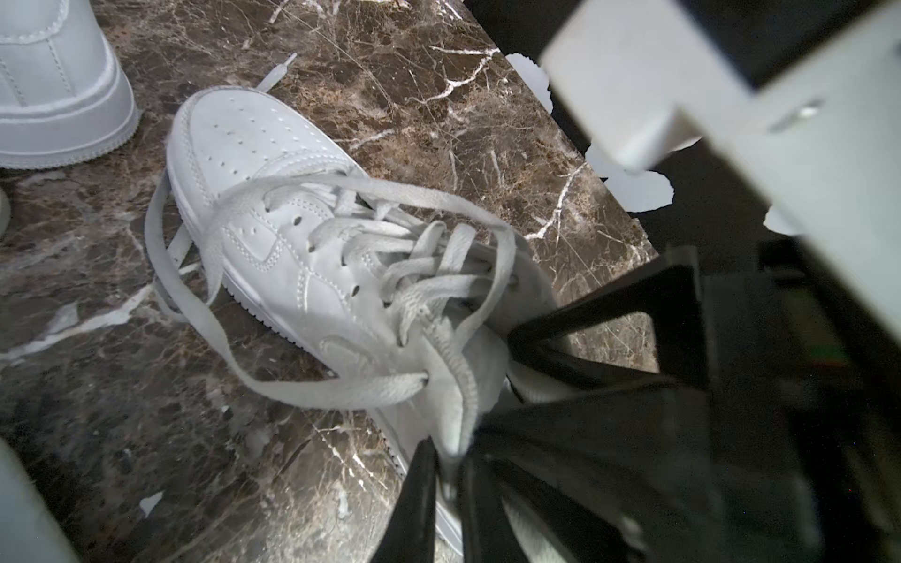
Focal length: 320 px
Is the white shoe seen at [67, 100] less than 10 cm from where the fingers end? no
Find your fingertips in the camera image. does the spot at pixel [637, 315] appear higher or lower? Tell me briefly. The spot at pixel [637, 315] is higher in the camera image.
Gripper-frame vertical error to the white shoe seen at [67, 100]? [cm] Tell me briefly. It's 8.9 cm up.
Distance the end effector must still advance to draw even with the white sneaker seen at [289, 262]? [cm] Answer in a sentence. In the gripper's forward direction, the gap from the tips to the white sneaker seen at [289, 262] measures 5.7 cm.
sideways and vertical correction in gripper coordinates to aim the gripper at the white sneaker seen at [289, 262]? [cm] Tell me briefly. It's 6.4 cm left and 3.2 cm up.
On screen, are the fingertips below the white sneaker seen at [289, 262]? Yes.
